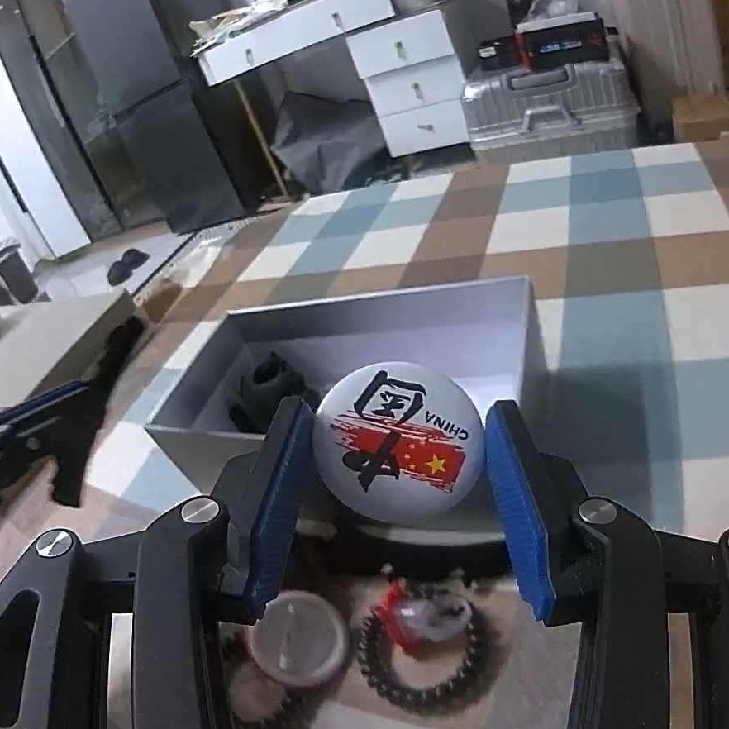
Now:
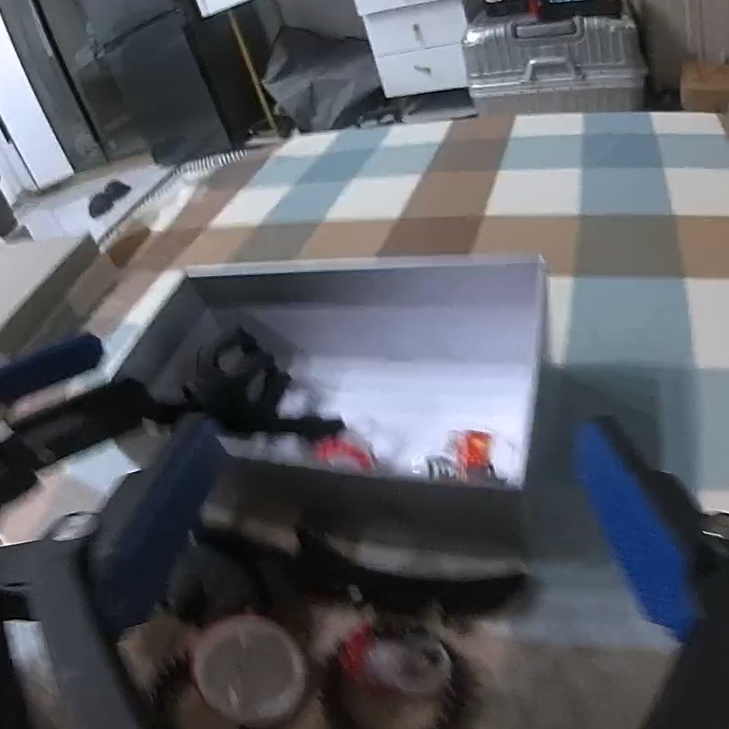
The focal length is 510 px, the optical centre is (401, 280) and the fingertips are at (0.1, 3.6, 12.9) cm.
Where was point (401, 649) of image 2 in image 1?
[429, 605]
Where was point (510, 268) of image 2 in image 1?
[499, 286]
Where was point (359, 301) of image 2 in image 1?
[375, 328]
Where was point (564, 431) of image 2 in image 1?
[562, 421]
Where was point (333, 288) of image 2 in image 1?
[352, 320]
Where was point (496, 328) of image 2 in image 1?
[490, 340]
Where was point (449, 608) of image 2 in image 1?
[470, 573]
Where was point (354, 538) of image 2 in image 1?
[384, 519]
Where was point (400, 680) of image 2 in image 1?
[429, 630]
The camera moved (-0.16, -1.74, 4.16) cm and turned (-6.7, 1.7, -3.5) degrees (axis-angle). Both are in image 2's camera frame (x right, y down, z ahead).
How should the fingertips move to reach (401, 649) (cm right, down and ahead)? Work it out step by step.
In image 1: (429, 605)
Lens distortion: too large to triangulate
Estimated depth ≈ 13.1 cm
Right of the camera ≈ 0.0 cm
Down from the camera ≈ 11.7 cm
Offset = (right, down, depth) − fingertips = (0.0, 11.7, 13.1) − (0.1, 3.6, 12.9) = (-0.1, 8.1, 0.2) cm
Between the fingers? no
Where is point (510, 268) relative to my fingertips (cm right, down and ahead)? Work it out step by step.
In image 1: (499, 286)
Lens distortion: small
Without the rotation = (499, 286) rotated by (6.7, -1.7, 3.5) degrees = (485, 232)
Shift in y = 232 − 268 = -36 px
Pixels from centre = 232 − 280 = -48 px
Depth = (focal length × move down − pixels from centre × move ahead) / shift = (510 × (-1.74) − (-48) × 4.16) / (-36) = (-887.4 − (-199.68)) / (-36) = -687.72 / (-36) = 19.1 cm
Right of the camera = (x − centre x) × depth / focal length = (510 − 401) × 19.1 / 510 = 4.1 cm
Down from the camera = (y − centre y) × depth / focal length = (268 − 280) × 19.1 / 510 = -0.4 cm
Offset = (right, down, depth) − fingertips = (4.1, -0.4, 19.1) − (0.1, 3.6, 12.9) = (4.0, -4.0, 6.2) cm
Between the fingers? no
